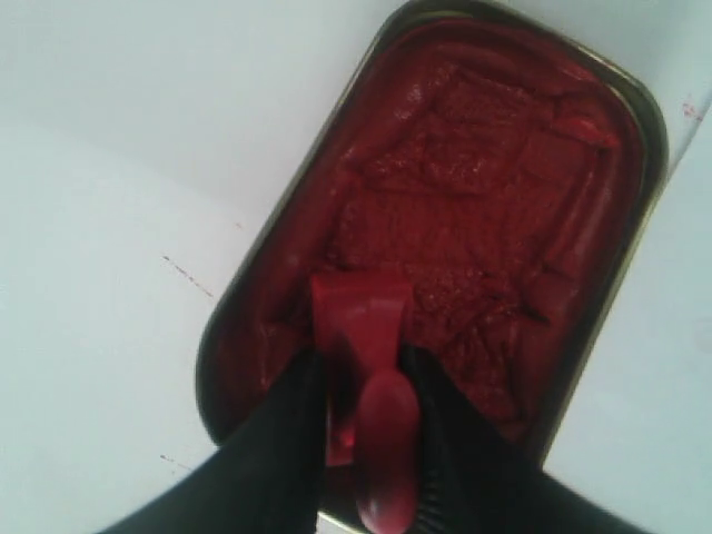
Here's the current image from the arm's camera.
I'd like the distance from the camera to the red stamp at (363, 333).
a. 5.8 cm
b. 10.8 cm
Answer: b
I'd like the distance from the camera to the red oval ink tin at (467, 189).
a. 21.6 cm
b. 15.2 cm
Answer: b
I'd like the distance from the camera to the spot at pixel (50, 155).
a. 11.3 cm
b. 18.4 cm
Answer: b
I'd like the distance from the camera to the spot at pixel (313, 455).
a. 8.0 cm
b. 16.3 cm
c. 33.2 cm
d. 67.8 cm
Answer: a
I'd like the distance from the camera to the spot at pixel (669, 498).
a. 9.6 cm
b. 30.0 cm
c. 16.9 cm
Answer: c
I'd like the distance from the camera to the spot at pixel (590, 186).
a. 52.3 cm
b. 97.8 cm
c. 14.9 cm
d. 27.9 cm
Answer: c
